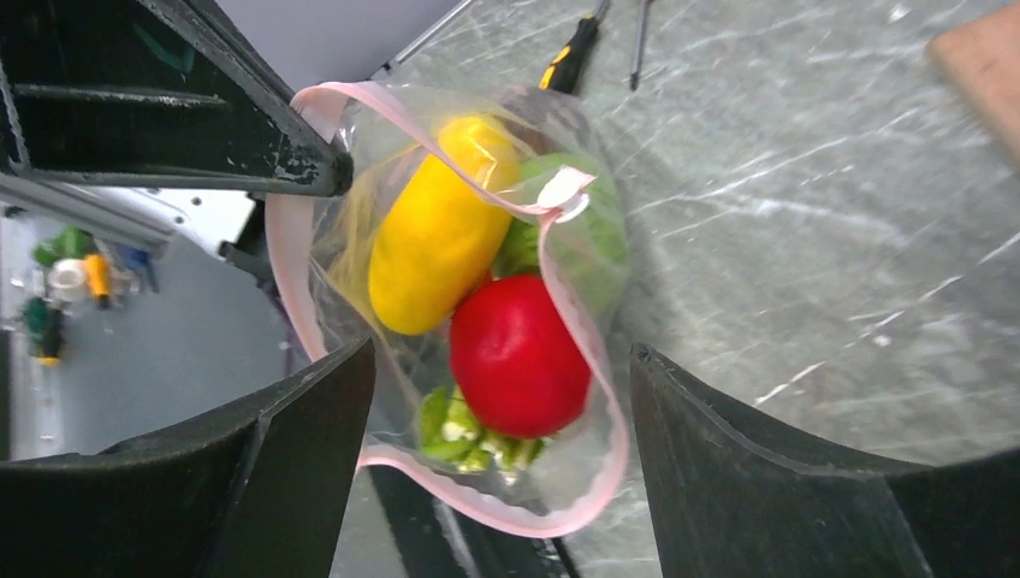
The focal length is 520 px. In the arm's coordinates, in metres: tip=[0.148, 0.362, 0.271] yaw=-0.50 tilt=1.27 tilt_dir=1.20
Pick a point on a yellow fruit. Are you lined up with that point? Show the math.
Yellow fruit: at (440, 234)
Going straight down, the gripper lands at: (657, 434)
Gap right in the picture ≈ -0.057 m
Gap up in the picture ≈ 0.075 m
Picture right, in the arm's axes = (cos(yaw), sin(yaw)) = (cos(-0.50), sin(-0.50)) = (0.878, -0.479)
Picture up, in the arm's axes = (-sin(yaw), cos(yaw)) = (0.479, 0.878)
Move = gap right × picture right + gap up × picture up = -0.057 × (0.878, -0.479) + 0.075 × (0.479, 0.878) = (-0.014, 0.093) m
Target = tip + move = (0.148, 0.362) + (-0.014, 0.093) = (0.134, 0.455) m
Length of the move = √((-0.014)² + 0.093²) = 0.094 m
Lined up (within 0.02 m)? 0.094 ≥ 0.02, so no
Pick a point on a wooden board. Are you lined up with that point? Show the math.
Wooden board: at (976, 53)
Going straight down, the gripper lands at: (657, 434)
Gap right in the picture ≈ 0.242 m
Gap up in the picture ≈ 0.243 m
Picture right, in the arm's axes = (cos(yaw), sin(yaw)) = (cos(-0.50), sin(-0.50)) = (0.878, -0.479)
Picture up, in the arm's axes = (-sin(yaw), cos(yaw)) = (0.479, 0.878)
Move = gap right × picture right + gap up × picture up = 0.242 × (0.878, -0.479) + 0.243 × (0.479, 0.878) = (0.329, 0.097) m
Target = tip + move = (0.148, 0.362) + (0.329, 0.097) = (0.477, 0.459) m
Length of the move = √(0.329² + 0.097²) = 0.343 m
Lined up (within 0.02 m)? 0.343 ≥ 0.02, so no
